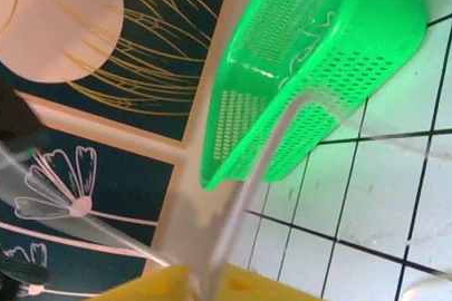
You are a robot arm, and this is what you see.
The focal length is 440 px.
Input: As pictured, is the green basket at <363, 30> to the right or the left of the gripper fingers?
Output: Right.
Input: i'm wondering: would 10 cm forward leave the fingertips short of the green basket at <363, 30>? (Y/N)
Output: Y.
